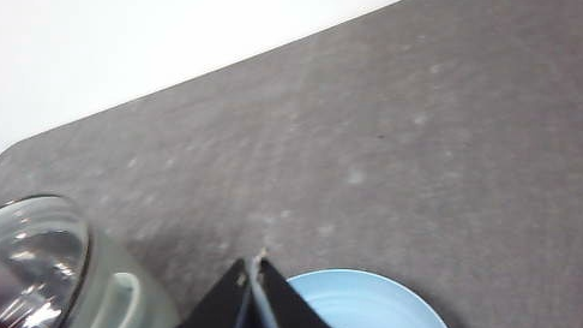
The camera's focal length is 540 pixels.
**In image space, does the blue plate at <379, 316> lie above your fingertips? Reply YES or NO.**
NO

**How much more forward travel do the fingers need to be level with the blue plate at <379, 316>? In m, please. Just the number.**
0.201

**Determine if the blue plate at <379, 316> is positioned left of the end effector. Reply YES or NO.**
NO

